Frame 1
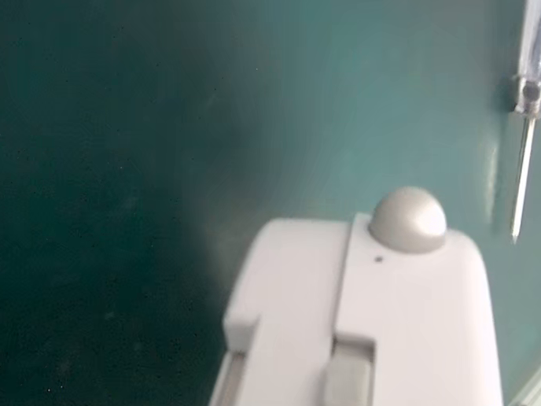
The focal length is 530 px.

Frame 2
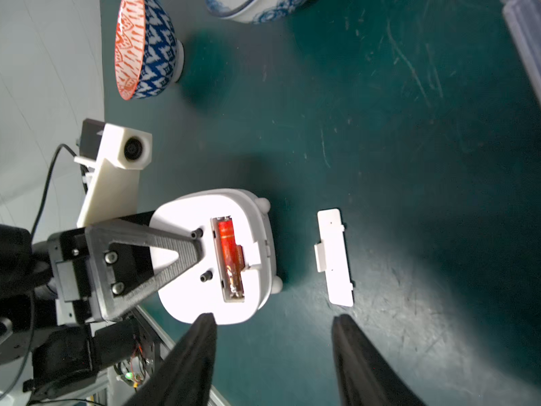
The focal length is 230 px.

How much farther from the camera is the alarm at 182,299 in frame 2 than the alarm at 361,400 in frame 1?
3.9 inches
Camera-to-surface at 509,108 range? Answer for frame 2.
about 3.9 inches
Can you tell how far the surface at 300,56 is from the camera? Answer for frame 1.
about 5.2 inches
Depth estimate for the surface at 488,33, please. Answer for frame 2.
about 4.1 inches
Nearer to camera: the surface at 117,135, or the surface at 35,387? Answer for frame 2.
the surface at 117,135
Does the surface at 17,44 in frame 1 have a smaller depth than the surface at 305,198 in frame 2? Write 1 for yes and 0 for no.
1
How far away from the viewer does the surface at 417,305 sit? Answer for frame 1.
about 3.4 inches
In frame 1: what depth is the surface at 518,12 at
about 9.0 inches
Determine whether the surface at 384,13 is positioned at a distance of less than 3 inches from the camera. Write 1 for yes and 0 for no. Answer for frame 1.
0
